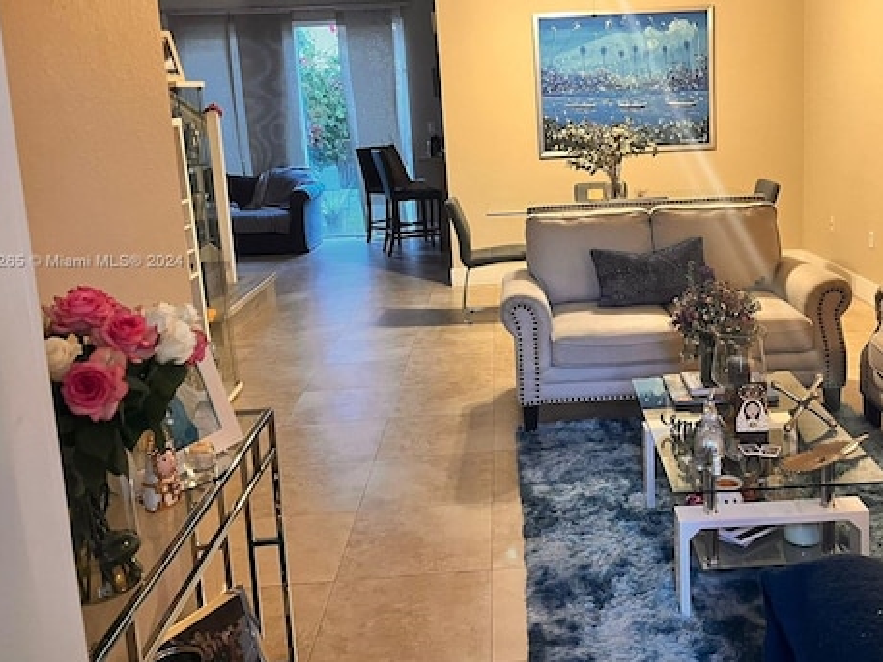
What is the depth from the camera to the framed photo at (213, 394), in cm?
182.0
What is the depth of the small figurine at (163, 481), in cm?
162.6
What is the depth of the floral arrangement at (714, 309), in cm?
308.8
